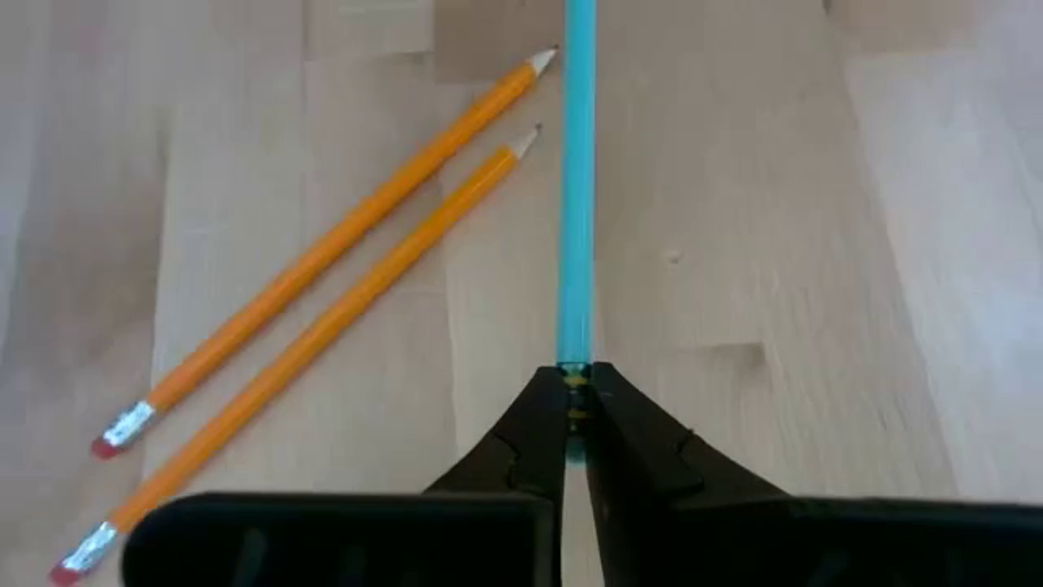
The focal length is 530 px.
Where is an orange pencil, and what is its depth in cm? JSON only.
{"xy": [494, 103], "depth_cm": 17.5}
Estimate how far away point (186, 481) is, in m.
0.15
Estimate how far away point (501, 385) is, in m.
0.16
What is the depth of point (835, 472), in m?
0.15
